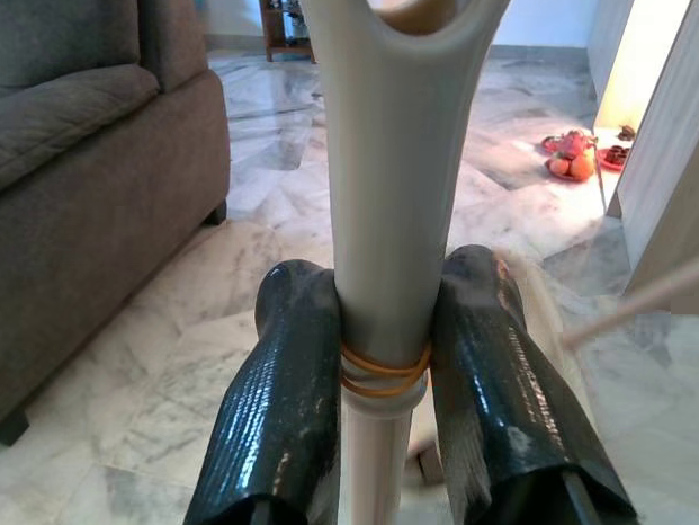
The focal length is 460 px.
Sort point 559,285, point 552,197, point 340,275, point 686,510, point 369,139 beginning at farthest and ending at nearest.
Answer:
point 552,197, point 559,285, point 686,510, point 340,275, point 369,139

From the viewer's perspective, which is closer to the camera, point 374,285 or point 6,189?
point 374,285

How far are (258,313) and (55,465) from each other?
3.252 feet

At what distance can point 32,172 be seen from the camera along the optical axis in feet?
2.675

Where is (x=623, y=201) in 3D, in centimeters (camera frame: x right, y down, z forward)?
(74.5, -16.7, 123.9)

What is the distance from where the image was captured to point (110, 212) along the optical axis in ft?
3.027

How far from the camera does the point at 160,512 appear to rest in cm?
78.1

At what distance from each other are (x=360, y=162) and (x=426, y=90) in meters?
0.014

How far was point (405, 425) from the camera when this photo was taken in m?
0.114

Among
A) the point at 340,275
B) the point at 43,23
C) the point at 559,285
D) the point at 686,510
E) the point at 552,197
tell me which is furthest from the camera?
the point at 552,197

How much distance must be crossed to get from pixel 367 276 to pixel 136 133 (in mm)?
1011

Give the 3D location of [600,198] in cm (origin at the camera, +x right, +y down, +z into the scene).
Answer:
(78.7, -20.0, 142.7)

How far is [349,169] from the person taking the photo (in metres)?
0.070

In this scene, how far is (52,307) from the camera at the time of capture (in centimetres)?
85.2

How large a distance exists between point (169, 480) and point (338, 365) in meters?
0.889

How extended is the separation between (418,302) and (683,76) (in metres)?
1.185

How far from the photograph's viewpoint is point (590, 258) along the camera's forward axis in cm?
121.1

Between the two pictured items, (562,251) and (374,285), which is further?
(562,251)

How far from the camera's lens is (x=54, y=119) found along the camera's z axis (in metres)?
0.825

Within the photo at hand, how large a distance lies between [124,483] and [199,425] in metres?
0.155

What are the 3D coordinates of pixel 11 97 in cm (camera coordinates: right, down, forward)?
(-62.1, -30.4, 84.1)

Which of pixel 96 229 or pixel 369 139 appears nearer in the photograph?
pixel 369 139

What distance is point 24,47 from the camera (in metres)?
0.914
